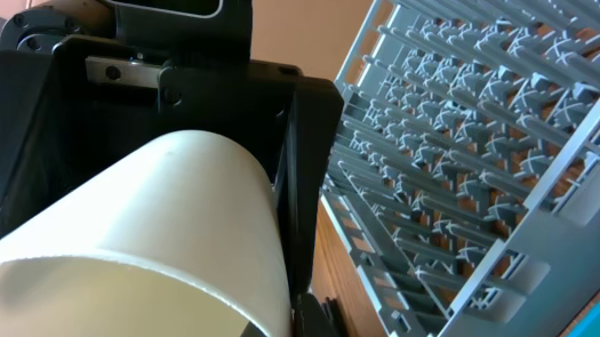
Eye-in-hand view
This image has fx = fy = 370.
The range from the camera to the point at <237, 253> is 0.071 m.
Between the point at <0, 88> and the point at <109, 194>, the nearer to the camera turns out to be the point at <109, 194>.
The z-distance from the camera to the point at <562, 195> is 0.273 m.
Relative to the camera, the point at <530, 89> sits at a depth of 0.395 m.
